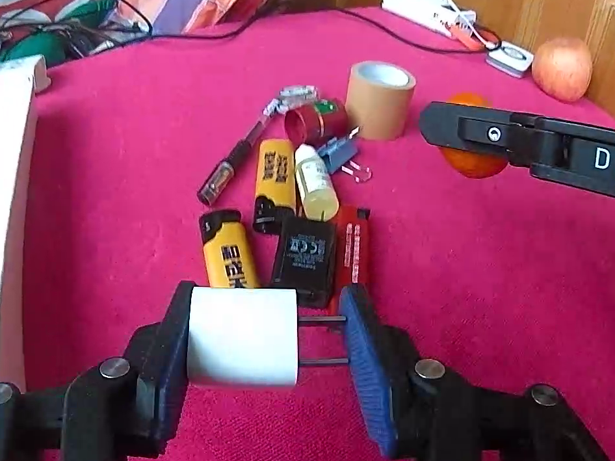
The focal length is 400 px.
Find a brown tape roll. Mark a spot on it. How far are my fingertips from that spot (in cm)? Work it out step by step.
Where the fingertips would meet: at (267, 303), depth ≈ 13.1 cm
Brown tape roll: at (379, 97), depth ≈ 28.0 cm
Forward = object depth − fingertip depth = 28.0 − 13.1 = 14.9 cm
Right of the fingertips ≈ 8.2 cm
Down from the fingertips ≈ -10.9 cm
Distance = √(forward² + right² + down²) = √(14.9² + 8.2² + (-10.9)²) = 20.2 cm
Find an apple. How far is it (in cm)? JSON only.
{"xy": [561, 67], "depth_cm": 36.7}
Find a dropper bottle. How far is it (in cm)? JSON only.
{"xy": [314, 179], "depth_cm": 23.6}
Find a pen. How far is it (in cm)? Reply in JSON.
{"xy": [232, 162], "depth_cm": 26.2}
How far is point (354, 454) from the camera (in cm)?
13.6
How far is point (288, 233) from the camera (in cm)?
20.1
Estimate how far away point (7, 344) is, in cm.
13.2
